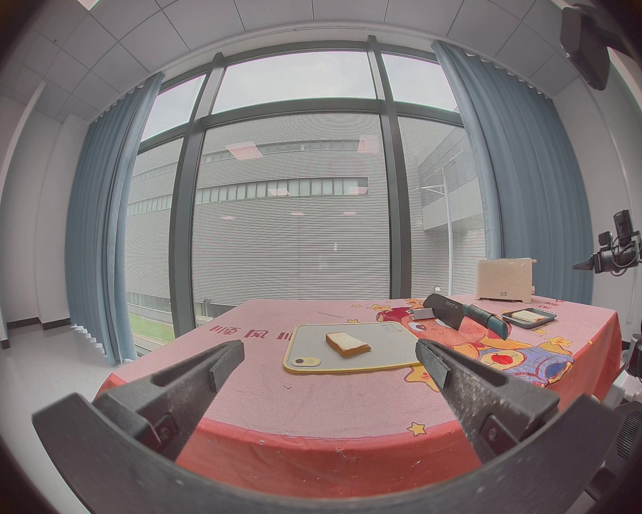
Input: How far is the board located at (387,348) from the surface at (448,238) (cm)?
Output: 102 centimeters
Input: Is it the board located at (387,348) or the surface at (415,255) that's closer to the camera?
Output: the board located at (387,348)
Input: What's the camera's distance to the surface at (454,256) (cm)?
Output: 102 centimeters
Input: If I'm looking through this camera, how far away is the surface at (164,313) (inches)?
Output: 46 inches
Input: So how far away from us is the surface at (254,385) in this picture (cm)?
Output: 22 centimeters
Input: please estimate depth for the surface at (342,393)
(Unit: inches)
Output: 8 inches
